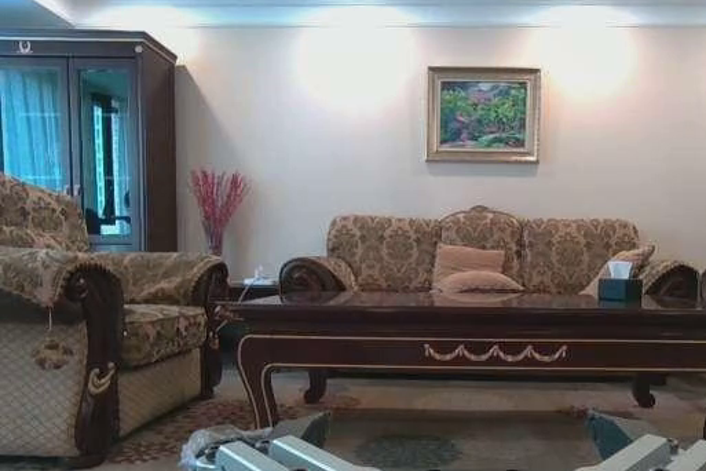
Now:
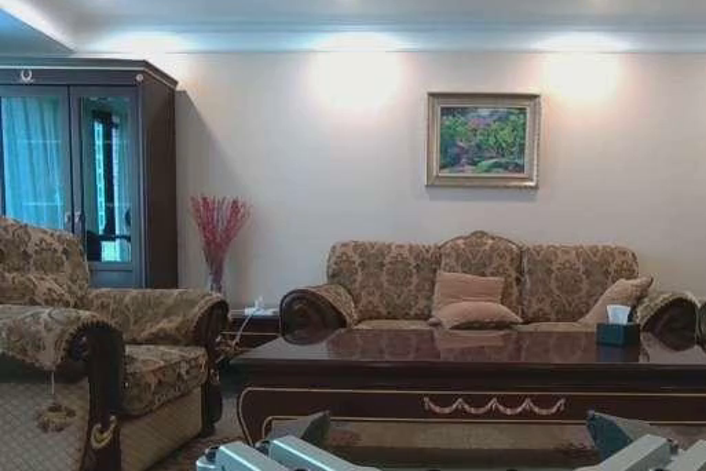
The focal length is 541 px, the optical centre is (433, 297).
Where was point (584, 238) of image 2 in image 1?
[584, 213]
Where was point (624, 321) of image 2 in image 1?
[626, 276]
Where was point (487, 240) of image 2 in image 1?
[488, 214]
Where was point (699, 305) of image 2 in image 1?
[701, 271]
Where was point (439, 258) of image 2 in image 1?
[440, 231]
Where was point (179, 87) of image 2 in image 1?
[179, 62]
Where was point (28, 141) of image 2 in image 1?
[26, 114]
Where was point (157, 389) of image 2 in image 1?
[156, 341]
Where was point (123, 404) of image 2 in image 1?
[121, 353]
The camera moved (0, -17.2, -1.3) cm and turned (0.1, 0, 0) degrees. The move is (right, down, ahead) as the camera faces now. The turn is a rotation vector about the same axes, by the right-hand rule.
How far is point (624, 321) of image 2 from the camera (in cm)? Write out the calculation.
In image 1: (626, 276)
Lens distortion: small
With the camera's turn undone = (626, 276) rotated by (-0.1, 0, 0) degrees = (626, 277)
Shift in y = 277 - 321 = -44 px
Pixels from centre = 277 - 297 = -20 px
Depth = (focal length * move down - pixels from centre * move ahead) / shift = (541 * (-17.2) - (-20) * (-1.3)) / (-44) = (-9305.2 - 26) / (-44) = -9331.2 / (-44) = 212.1 cm
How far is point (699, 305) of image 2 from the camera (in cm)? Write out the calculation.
In image 1: (701, 271)
Lens distortion: small
With the camera's turn undone = (701, 271) rotated by (-0.1, 0, 0) degrees = (701, 272)
Shift in y = 272 - 305 = -33 px
Pixels from centre = 272 - 297 = -25 px
Depth = (focal length * move down - pixels from centre * move ahead) / shift = (541 * (-17.2) - (-25) * (-1.3)) / (-33) = (-9305.2 - 32.5) / (-33) = -9337.7 / (-33) = 283.0 cm
